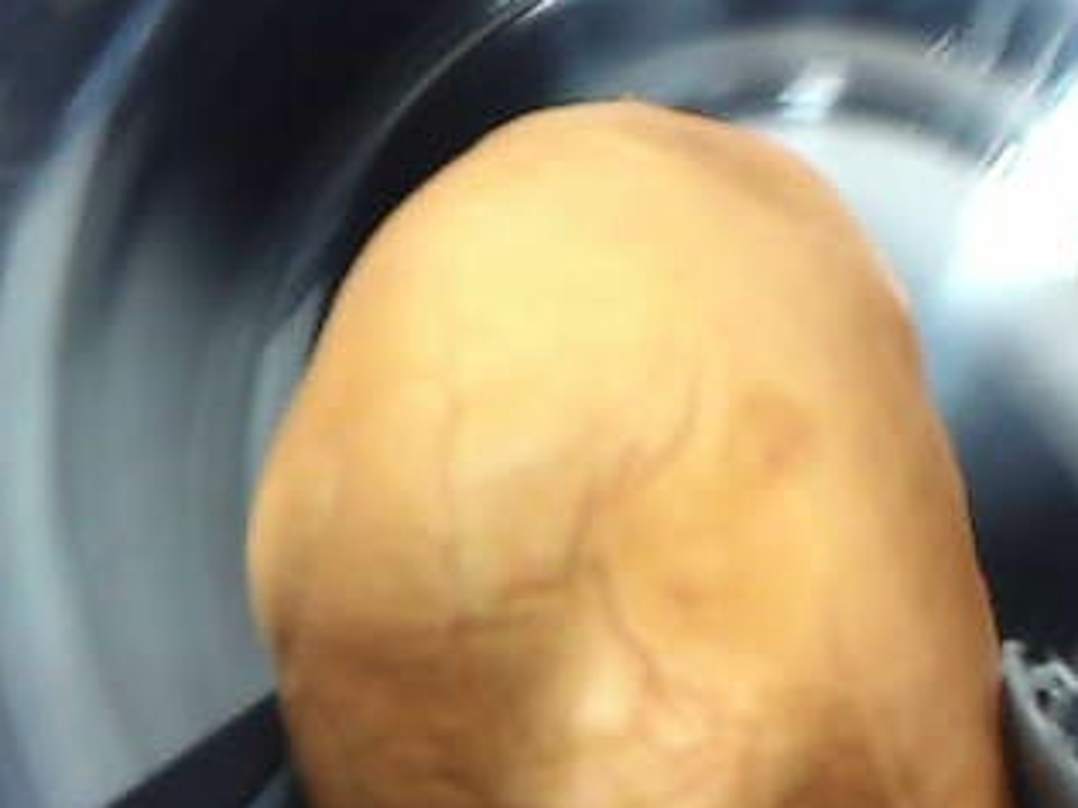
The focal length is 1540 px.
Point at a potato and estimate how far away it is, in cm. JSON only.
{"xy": [624, 614], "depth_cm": 9.4}
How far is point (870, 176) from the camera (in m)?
0.296
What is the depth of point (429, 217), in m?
0.105
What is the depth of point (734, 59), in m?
0.293
